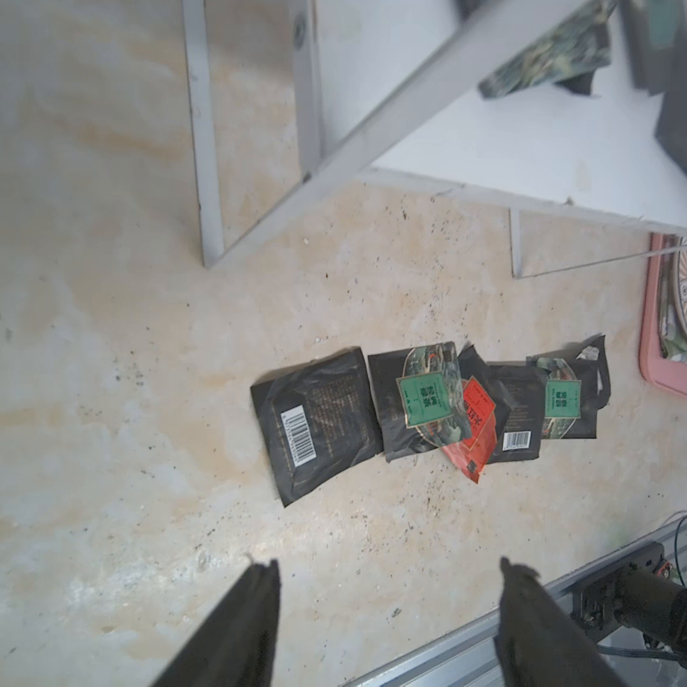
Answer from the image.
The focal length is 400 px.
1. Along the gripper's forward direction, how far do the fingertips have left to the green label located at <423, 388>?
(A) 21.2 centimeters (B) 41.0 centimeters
A
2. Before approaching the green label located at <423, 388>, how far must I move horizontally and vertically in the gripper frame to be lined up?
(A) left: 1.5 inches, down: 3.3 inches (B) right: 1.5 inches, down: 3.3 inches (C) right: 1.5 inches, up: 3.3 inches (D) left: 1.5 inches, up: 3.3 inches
B
